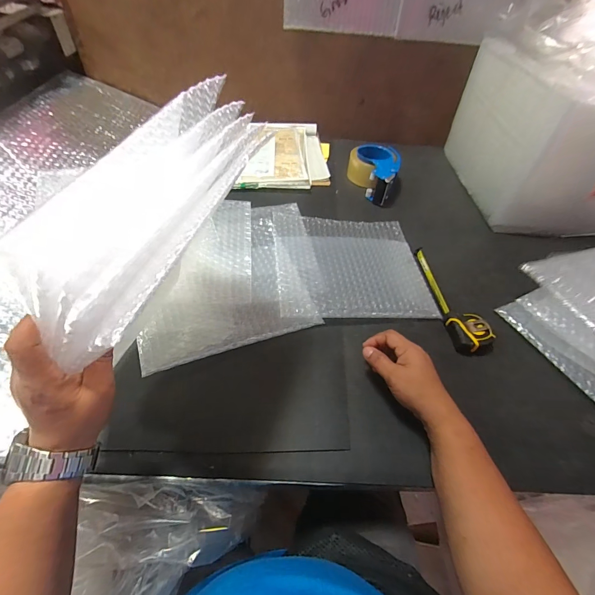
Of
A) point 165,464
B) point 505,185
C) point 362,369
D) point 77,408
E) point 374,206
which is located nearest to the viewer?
point 77,408

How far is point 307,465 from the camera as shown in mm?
363

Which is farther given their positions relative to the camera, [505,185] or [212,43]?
[212,43]

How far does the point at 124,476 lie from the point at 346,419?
0.258m

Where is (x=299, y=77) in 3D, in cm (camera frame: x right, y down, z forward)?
(0.5, -53.8, 78.3)

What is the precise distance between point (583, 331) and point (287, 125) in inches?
29.00

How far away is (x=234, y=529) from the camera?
0.353m

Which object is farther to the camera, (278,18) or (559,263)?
(278,18)

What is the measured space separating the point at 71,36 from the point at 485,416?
3.583 ft

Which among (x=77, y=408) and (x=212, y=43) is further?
(x=212, y=43)

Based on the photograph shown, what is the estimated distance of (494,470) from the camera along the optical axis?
12.31 inches

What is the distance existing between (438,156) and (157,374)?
82.0 cm

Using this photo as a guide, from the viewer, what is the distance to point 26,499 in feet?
0.788

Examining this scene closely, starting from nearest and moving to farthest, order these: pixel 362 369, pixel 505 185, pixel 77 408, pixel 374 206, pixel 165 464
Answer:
pixel 77 408 → pixel 165 464 → pixel 362 369 → pixel 505 185 → pixel 374 206

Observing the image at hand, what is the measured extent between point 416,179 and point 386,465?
0.638 meters

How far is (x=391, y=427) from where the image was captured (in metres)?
0.388

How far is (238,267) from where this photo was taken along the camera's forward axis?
496 mm

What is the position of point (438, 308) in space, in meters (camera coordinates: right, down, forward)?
(0.222, 0.017, 0.501)

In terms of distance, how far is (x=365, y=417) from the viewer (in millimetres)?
396

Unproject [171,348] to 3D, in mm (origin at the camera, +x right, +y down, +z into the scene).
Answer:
(-164, 66, 417)

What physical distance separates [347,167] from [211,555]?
735 millimetres

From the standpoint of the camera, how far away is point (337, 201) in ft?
2.250

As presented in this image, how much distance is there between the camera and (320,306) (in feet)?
1.527
